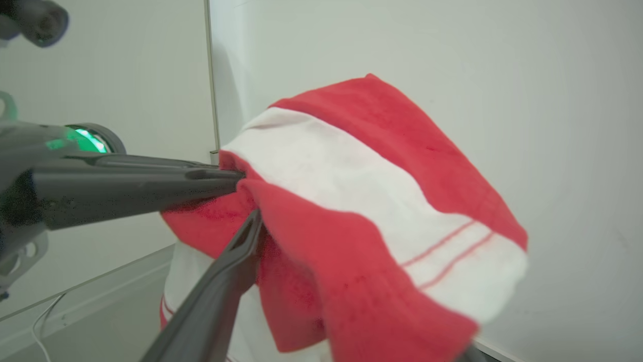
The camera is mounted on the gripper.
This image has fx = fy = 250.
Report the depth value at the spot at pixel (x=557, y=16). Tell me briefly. Maybe 32.1 cm.
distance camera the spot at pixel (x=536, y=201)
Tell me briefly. 37.3 cm, roughly.
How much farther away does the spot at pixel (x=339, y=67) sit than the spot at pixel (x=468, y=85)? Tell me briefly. Looks like 14.1 cm.
